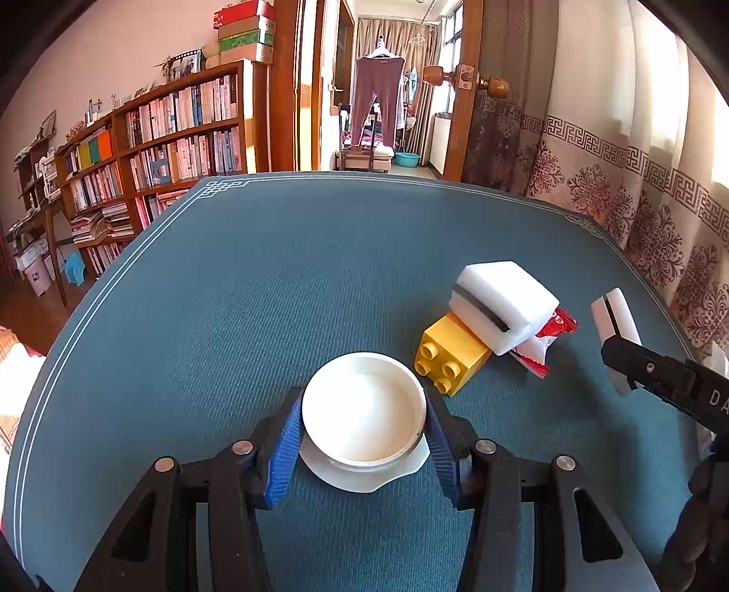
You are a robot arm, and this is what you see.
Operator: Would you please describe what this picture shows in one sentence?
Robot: A black gripper is at a round white container on a blue-covered table with a few small items, while bookshelves, an open doorway and patterned curtains are visible in the background.
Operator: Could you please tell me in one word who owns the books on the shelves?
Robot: Unknown
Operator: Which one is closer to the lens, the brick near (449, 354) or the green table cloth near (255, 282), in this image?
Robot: The brick
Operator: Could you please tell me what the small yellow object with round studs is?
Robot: A toy building brick
